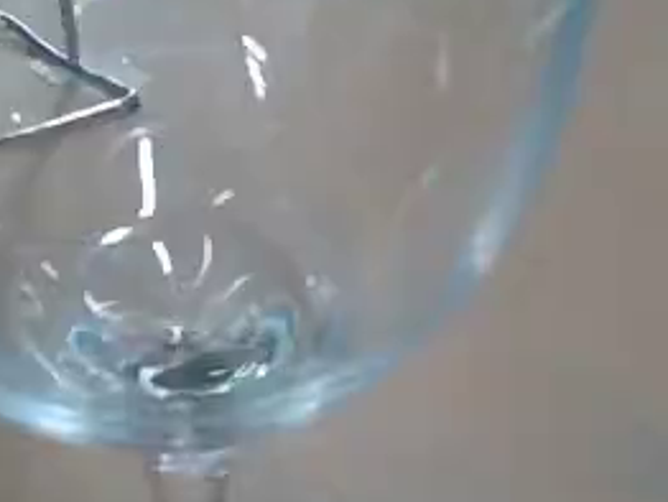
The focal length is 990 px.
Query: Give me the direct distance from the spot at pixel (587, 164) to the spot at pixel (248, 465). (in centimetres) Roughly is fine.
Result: 18 cm.
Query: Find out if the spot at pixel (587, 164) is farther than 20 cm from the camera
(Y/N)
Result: Y.
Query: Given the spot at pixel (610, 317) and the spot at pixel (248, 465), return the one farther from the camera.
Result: The spot at pixel (610, 317).
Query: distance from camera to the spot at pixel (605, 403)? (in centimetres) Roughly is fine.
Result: 25 cm.
